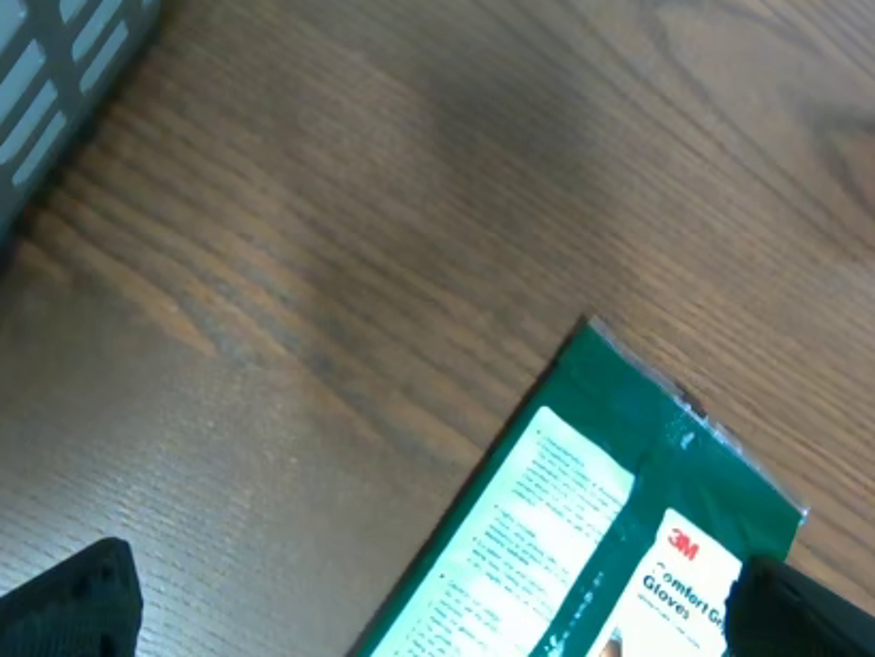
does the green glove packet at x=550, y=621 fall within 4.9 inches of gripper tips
no

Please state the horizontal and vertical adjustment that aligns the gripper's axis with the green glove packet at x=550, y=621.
right 1.7 inches; down 5.6 inches

